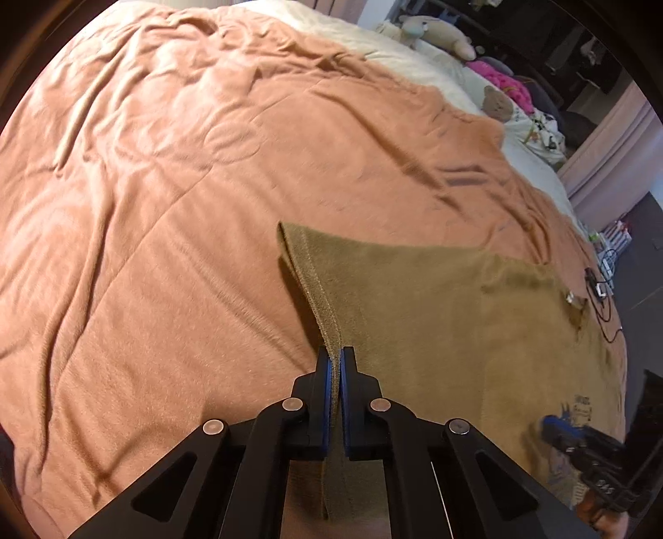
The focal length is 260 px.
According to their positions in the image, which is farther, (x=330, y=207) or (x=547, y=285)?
(x=547, y=285)

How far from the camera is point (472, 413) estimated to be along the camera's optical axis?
156mm

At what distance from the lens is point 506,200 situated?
30.1 cm

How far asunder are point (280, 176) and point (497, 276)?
23.3 cm

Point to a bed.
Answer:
[414, 54]

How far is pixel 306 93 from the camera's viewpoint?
268 millimetres

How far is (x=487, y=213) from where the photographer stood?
28.0cm

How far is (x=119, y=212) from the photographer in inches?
5.25

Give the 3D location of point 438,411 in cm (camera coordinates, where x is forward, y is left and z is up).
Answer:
(14.7, -7.0, -8.3)

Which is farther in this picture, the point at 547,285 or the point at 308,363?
the point at 547,285

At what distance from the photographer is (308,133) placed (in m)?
0.23

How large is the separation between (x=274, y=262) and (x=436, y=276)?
13.0 centimetres

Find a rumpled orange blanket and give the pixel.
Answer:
(165, 186)

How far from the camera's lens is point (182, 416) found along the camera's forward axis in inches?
4.02

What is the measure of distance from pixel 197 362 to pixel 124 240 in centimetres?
10.1

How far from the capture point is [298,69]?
310 millimetres

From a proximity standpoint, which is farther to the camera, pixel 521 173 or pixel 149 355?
pixel 521 173

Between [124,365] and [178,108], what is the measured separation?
0.25 metres

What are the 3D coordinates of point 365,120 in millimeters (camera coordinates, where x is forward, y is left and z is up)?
(265, -40, 205)
